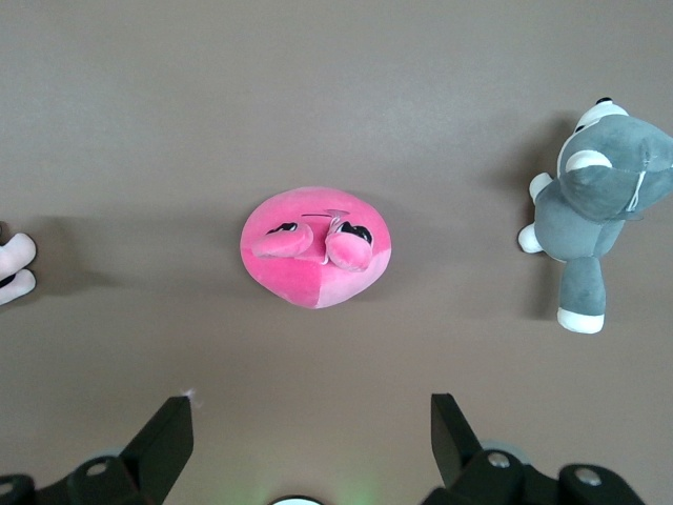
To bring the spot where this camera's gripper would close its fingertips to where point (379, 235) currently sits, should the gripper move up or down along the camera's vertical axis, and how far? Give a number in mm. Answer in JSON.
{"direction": "up", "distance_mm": 83}

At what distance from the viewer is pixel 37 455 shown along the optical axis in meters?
0.68

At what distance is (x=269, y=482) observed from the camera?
679 millimetres

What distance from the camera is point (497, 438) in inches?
25.63

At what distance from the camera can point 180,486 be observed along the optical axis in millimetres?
684

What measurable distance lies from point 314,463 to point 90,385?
383 mm

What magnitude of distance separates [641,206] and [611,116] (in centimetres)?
10.3

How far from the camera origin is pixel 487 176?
1.853ft

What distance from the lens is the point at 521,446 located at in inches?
25.71

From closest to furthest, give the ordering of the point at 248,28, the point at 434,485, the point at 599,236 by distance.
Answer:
the point at 599,236 < the point at 248,28 < the point at 434,485

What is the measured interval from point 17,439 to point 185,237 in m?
0.46

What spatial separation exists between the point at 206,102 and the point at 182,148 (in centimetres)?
7.2

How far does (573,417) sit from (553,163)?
400 millimetres

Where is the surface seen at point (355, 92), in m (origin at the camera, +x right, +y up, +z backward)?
(0.023, 0.217, -0.544)

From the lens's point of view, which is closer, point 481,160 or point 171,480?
point 171,480

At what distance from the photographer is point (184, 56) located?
539 millimetres

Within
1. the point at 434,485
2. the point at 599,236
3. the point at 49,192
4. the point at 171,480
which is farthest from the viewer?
the point at 434,485

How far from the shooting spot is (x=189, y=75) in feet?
1.78

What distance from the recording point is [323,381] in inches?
25.06

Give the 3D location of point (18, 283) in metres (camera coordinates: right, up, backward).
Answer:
(-0.462, -0.042, -0.580)

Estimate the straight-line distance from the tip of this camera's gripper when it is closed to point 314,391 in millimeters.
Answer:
503

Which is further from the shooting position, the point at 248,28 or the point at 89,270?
the point at 89,270

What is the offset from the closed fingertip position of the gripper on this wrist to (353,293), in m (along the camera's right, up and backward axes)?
(0.028, 0.013, -0.326)

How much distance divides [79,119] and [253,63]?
256mm

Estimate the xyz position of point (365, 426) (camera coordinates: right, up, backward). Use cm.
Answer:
(4.2, -27.7, -65.2)

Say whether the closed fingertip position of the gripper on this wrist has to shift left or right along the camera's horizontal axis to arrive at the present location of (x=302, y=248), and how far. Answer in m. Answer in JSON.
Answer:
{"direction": "left", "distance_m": 0.025}

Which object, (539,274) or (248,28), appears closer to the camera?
(248,28)
